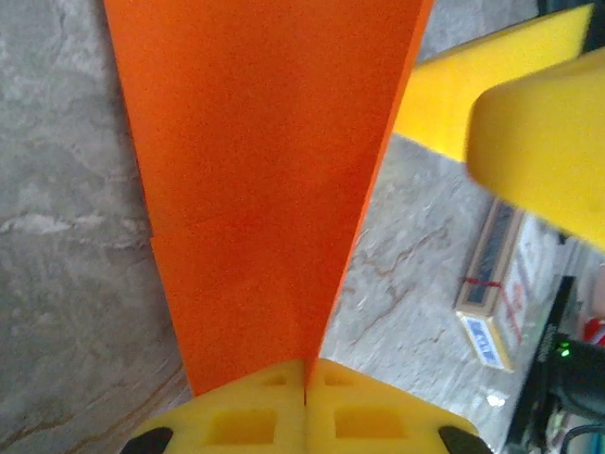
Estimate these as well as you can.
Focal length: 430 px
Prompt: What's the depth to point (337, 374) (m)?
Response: 0.081 meters

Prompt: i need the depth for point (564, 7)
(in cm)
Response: 29.0 centimeters

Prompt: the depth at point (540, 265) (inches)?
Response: 10.6 inches

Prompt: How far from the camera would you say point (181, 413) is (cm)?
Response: 6.7 centimeters

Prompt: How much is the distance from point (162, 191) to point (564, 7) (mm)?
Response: 323 millimeters

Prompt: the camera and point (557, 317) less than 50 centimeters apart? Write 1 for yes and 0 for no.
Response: 1

